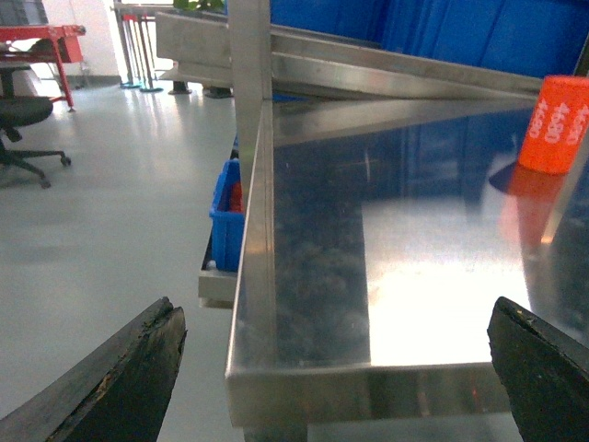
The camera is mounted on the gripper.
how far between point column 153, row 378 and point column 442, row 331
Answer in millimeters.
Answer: 150mm
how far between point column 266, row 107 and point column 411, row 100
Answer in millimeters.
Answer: 267mm
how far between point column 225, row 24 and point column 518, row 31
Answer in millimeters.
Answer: 559mm
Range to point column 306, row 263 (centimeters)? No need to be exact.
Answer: 24cm
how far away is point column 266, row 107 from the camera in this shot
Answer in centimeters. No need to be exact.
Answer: 60cm
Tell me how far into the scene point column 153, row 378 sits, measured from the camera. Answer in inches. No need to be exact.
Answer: 3in
